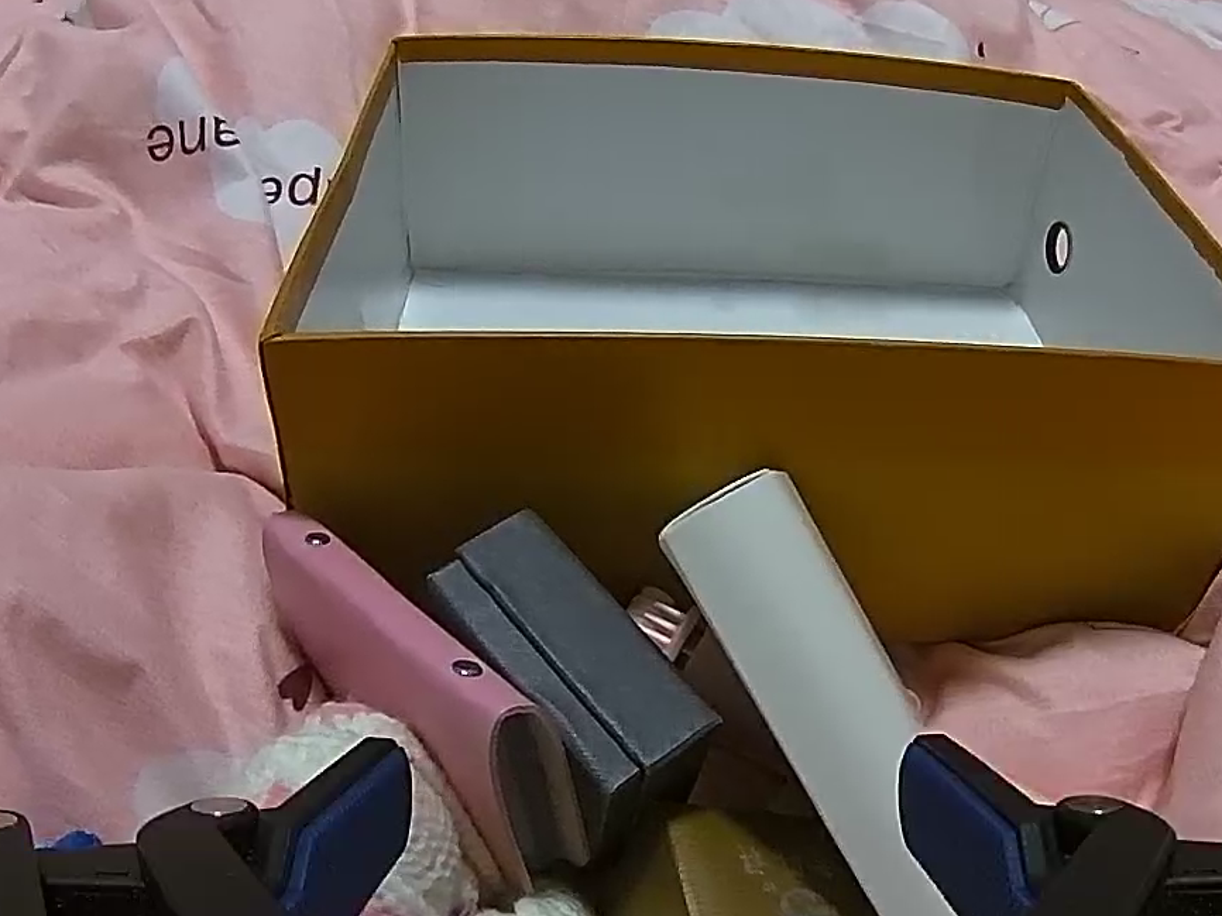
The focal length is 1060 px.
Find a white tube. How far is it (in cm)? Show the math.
Location: (754, 561)
Edges: (793, 770), (911, 700)
Size in the image = sqrt((911 - 793)^2 + (770 - 700)^2) = 137 px
Real size: about 3.1 cm
Distance from the camera = focal length * real size / size in the image = 1060 * 3.1 / 137 = 24.0 cm
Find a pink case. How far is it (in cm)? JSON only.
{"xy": [370, 644], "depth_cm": 23.3}
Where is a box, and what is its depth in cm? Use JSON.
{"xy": [589, 287], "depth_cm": 46.2}
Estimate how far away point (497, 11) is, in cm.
51.0
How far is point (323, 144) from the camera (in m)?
0.451
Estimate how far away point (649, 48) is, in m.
0.396
